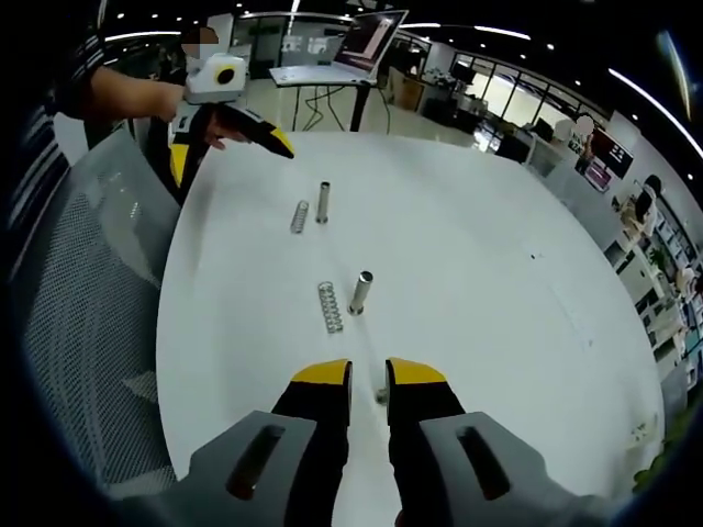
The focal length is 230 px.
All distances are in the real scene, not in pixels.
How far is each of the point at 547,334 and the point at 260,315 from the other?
0.381 metres

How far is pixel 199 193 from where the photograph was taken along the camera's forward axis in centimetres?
30.5

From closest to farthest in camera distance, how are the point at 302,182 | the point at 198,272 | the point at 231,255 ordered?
the point at 198,272 < the point at 231,255 < the point at 302,182

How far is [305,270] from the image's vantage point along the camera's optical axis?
252 millimetres

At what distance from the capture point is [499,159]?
0.783 meters

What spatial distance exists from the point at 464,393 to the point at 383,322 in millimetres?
113

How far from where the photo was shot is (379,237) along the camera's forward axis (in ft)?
1.013

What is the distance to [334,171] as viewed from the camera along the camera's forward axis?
406 millimetres

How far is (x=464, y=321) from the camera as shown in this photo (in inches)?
9.65

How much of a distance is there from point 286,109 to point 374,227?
3.115m

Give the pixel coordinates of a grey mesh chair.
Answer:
(88, 284)

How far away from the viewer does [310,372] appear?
92 mm

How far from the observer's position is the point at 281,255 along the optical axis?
259 mm

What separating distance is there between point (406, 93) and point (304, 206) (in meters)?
4.967

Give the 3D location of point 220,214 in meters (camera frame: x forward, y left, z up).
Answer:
(0.283, 0.200, 0.066)

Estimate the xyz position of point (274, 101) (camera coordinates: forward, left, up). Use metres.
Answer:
(2.685, 1.286, 2.368)

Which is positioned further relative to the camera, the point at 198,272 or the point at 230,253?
the point at 230,253
